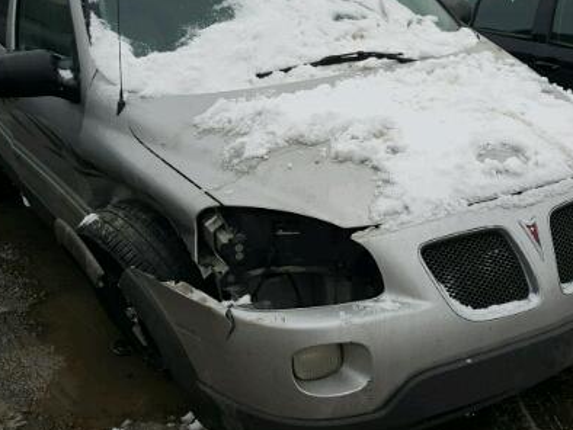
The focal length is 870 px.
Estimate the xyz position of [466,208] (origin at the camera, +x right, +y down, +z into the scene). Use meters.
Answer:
(0.54, -0.02, 2.60)

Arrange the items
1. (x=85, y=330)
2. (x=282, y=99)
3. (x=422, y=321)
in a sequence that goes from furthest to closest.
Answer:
(x=85, y=330)
(x=282, y=99)
(x=422, y=321)

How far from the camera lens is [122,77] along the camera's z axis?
3285 mm

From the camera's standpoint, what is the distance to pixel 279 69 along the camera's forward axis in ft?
11.2

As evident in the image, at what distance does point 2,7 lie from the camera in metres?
4.61

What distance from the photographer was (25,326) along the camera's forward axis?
163 inches

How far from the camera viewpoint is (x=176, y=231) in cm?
281

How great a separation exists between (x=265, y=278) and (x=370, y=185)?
0.43 metres

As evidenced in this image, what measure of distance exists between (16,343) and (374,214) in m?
2.13

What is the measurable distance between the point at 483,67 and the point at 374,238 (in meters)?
1.49

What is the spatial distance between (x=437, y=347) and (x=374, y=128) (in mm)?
771

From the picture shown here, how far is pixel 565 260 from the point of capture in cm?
276

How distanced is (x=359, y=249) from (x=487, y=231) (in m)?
0.40

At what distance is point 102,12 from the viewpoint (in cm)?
352

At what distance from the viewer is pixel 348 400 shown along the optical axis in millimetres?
2529

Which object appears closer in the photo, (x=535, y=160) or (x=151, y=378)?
(x=535, y=160)

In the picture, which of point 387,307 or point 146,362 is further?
point 146,362

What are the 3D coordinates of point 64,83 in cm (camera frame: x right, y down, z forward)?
(-89, -53, 348)

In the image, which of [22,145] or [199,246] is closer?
[199,246]

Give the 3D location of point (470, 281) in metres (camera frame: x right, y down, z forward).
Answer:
(0.55, 0.20, 2.58)

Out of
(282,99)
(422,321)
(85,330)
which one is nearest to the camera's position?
(422,321)

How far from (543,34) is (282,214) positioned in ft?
12.8

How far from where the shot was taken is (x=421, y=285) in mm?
2496
